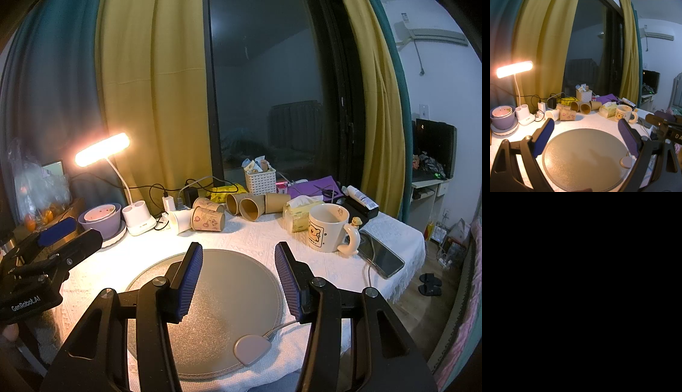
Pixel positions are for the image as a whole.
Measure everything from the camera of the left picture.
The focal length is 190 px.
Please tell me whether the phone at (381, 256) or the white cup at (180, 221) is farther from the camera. I think the white cup.
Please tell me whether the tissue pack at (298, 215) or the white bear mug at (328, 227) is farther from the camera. I think the tissue pack.
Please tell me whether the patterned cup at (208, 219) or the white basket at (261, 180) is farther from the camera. I think the white basket.
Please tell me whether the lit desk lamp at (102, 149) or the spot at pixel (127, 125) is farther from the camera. I think the spot at pixel (127, 125).
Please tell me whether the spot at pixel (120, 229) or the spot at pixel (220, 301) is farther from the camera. I think the spot at pixel (120, 229).
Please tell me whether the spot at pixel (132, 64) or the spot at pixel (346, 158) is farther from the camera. I think the spot at pixel (346, 158).
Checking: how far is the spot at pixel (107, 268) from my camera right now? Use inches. Depth: 14.6 inches.
